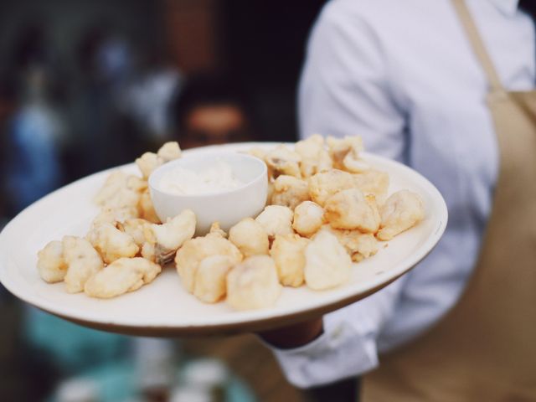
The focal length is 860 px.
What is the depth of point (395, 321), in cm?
82.8
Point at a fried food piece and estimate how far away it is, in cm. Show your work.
Location: (121, 277)
Edges: (84, 290), (159, 265)
Span in the image = sqrt((159 - 84)**2 + (290 - 265)**2) = 79 px
Actual span ~ 5.3 cm
Depth = focal length * actual span / span in the image = 860 * 5.3 / 79 = 57.7 cm
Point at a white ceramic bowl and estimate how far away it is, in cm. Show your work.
Location: (218, 200)
Edges: (152, 198), (267, 185)
Span in the image = sqrt((267 - 152)**2 + (198 - 185)**2) = 116 px
Actual span ~ 8.4 cm
Depth = focal length * actual span / span in the image = 860 * 8.4 / 116 = 62.3 cm
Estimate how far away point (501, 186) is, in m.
0.76
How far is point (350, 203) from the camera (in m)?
0.59
